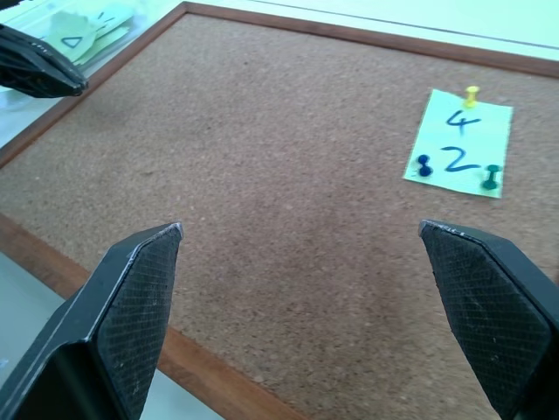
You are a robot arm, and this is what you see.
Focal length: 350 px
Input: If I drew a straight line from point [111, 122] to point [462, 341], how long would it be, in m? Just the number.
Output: 0.286
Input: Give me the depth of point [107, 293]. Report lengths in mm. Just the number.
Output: 63
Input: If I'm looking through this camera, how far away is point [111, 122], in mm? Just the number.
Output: 280
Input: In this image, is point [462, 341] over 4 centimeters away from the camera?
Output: Yes.
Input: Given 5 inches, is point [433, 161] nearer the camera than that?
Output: No.
